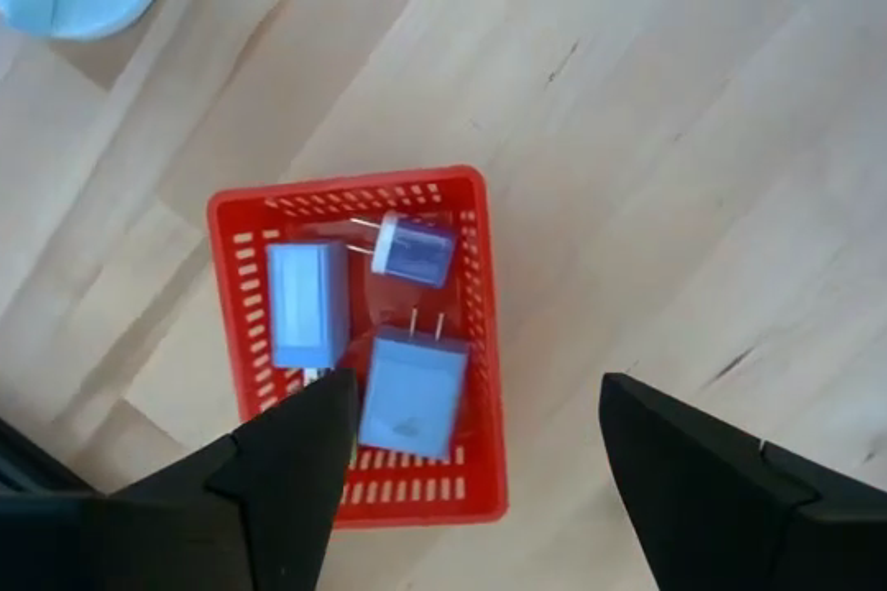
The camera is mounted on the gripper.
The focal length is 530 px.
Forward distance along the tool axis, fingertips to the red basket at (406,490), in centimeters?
10.7 cm

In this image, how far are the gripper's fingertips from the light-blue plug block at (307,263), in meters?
0.133 m

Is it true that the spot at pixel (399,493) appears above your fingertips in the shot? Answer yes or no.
no

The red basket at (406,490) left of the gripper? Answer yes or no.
yes

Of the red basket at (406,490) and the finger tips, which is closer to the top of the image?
the finger tips

